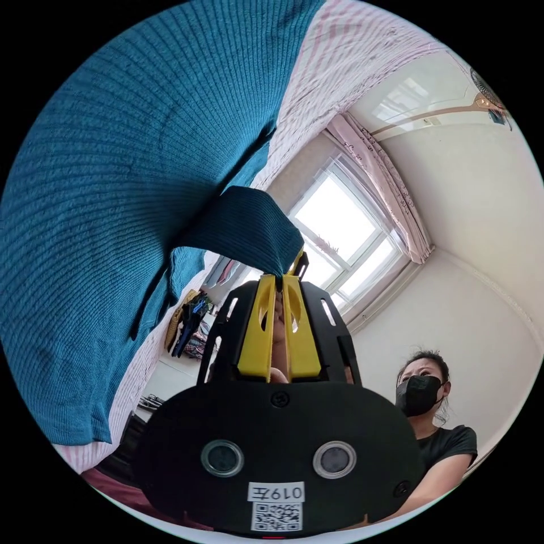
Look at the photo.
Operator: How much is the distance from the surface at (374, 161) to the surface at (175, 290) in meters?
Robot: 2.36 metres.
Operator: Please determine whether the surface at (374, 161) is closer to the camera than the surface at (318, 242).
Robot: Yes.
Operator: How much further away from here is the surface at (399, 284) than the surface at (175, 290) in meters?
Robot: 2.29 metres.
